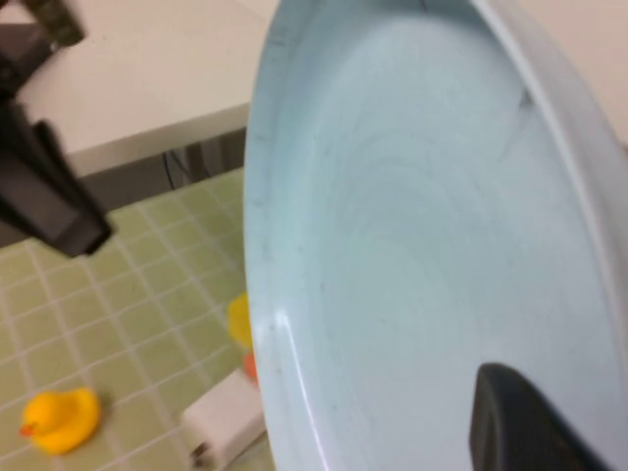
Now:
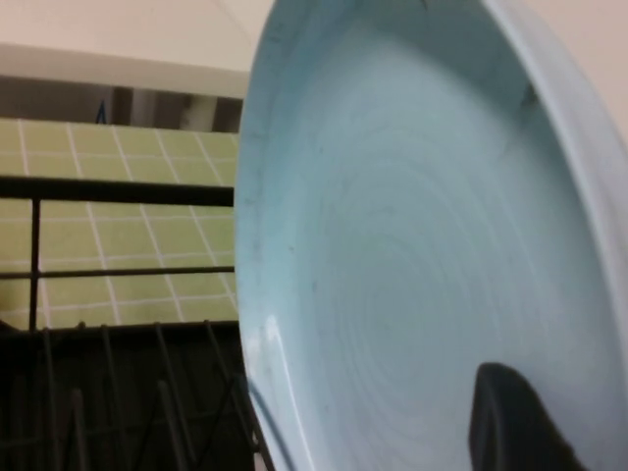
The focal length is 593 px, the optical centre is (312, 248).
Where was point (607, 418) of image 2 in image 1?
on the gripper
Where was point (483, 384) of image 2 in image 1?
on the gripper
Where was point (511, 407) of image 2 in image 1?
on the gripper
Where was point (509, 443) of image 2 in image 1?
on the gripper
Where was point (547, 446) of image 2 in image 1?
on the gripper
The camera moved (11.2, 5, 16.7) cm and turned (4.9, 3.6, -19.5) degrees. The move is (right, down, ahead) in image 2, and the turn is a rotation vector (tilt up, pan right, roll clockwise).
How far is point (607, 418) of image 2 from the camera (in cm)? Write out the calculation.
In image 1: it moves with the camera, so can't triangulate
Depth by eye ≈ 10.5 cm
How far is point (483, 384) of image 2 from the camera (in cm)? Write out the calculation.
In image 1: it moves with the camera, so can't triangulate
Depth by eye ≈ 10.9 cm
